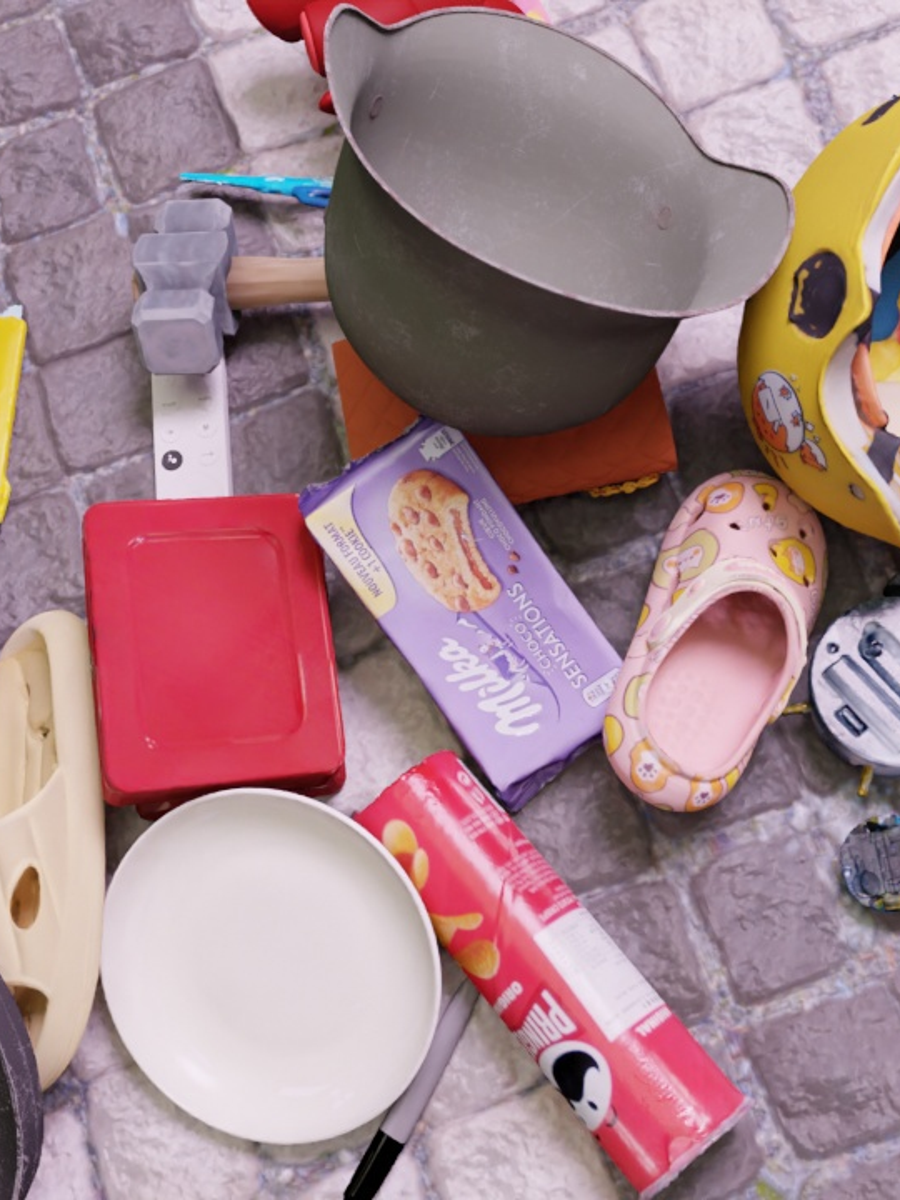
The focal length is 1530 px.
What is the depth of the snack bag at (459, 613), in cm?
79.6
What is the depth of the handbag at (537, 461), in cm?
85.0
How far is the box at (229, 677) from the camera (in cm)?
80.5
